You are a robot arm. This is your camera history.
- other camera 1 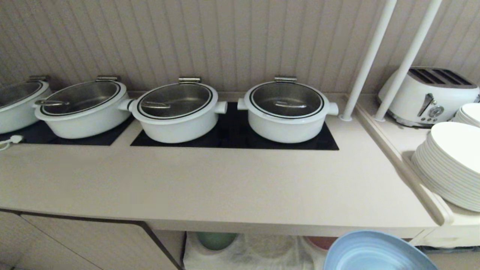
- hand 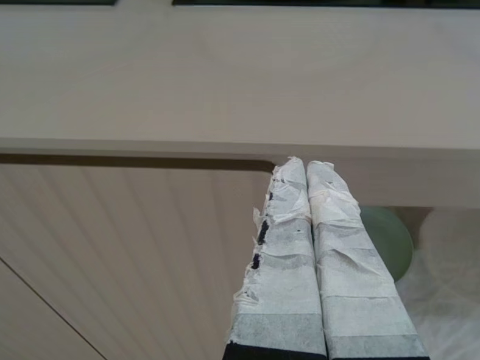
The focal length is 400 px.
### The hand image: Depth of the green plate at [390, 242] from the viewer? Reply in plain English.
The green plate at [390, 242] has a depth from the camera of 76.2cm.

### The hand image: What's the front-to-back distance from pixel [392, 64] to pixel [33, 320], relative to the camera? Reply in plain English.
The camera's distance to pixel [33, 320] is greater than its distance to pixel [392, 64] by 29.3cm.

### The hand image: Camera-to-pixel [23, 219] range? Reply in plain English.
Pixel [23, 219] sits 48.3cm from the camera.

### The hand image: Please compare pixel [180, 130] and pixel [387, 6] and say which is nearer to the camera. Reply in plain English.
In the depth comparison of pixel [180, 130] and pixel [387, 6], the closer one is pixel [180, 130].

